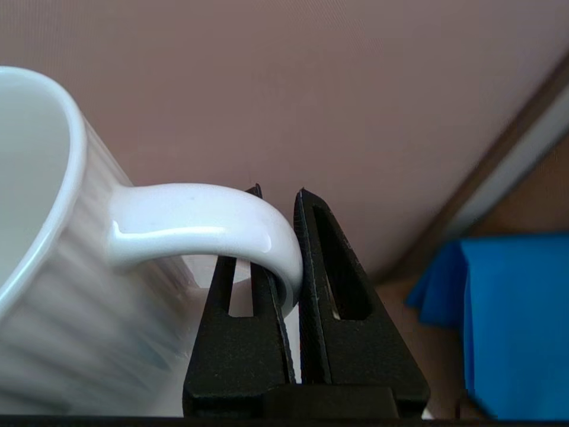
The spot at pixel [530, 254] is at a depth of 0.54 m.
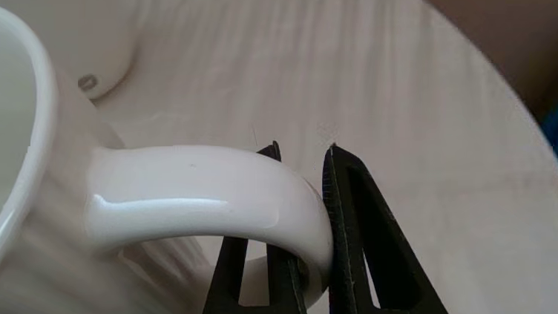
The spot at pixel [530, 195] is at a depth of 0.21 m.
